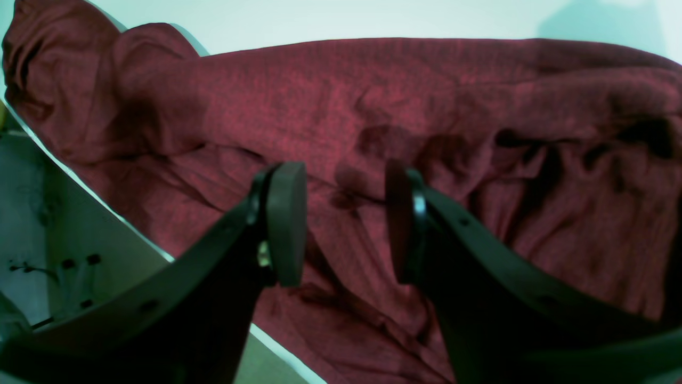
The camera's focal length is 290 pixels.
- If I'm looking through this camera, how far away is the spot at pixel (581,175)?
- 14.4 cm.
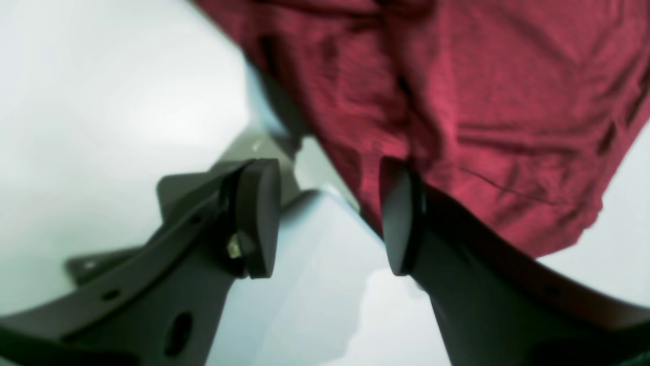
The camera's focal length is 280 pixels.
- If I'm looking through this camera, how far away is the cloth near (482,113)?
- 14.6 cm.
